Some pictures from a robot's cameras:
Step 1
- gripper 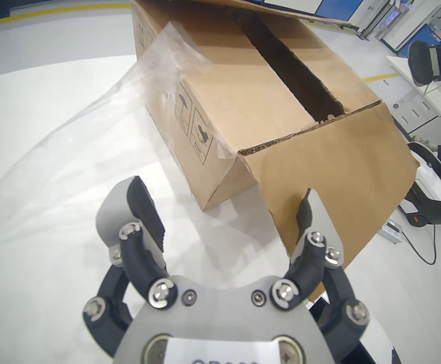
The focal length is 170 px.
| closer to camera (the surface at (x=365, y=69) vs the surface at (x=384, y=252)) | The surface at (x=384, y=252) |
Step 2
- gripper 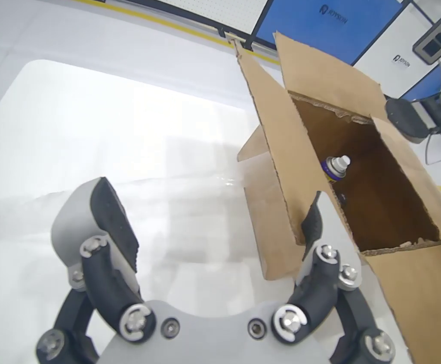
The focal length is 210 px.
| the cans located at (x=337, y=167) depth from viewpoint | 34.6 cm |
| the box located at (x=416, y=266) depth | 20.0 cm |
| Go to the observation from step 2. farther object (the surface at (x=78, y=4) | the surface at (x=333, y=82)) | The surface at (x=78, y=4) |
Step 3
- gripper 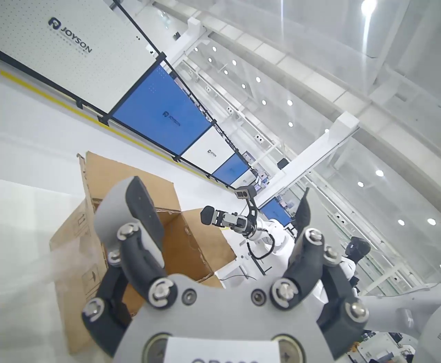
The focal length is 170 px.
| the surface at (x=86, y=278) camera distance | 26.3 cm |
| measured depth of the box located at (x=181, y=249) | 53.5 cm |
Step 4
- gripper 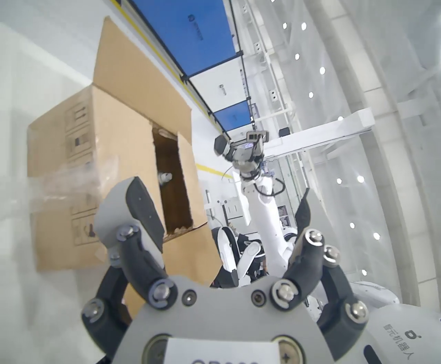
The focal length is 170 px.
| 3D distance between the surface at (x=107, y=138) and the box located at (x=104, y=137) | 0.6 cm |
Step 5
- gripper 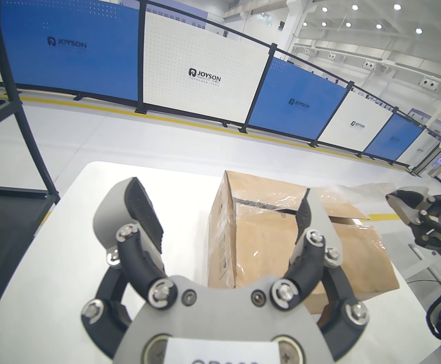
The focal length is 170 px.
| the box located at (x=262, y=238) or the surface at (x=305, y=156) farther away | The surface at (x=305, y=156) |
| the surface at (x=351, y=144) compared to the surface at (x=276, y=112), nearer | The surface at (x=276, y=112) |
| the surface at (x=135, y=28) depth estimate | 158.5 cm |
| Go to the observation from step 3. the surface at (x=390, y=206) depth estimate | 686.6 cm |
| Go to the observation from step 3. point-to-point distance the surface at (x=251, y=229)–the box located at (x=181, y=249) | 24.0 cm |
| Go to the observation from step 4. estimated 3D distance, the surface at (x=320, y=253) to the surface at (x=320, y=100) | 912.0 cm |
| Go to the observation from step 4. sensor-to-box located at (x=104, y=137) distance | 20.6 cm |
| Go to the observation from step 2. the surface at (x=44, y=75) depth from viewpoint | 34.0 cm |
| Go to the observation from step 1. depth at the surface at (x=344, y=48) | 287.2 cm |
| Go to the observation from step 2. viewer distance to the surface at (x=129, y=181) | 30.9 cm |
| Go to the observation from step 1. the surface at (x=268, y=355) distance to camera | 4.7 cm |
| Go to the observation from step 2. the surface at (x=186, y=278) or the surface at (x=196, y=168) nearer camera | The surface at (x=186, y=278) |
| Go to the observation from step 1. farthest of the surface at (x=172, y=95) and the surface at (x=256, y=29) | The surface at (x=256, y=29) |
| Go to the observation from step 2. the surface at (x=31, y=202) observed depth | 24.2 cm |
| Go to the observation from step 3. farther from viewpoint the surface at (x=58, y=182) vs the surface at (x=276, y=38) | The surface at (x=276, y=38) |
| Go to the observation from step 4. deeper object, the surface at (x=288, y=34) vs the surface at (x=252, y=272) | The surface at (x=288, y=34) |
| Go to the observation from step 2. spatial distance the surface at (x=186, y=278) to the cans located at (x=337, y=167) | 29.4 cm |
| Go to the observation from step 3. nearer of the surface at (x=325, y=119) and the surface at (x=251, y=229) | The surface at (x=251, y=229) |
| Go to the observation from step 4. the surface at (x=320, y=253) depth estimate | 7.4 cm |
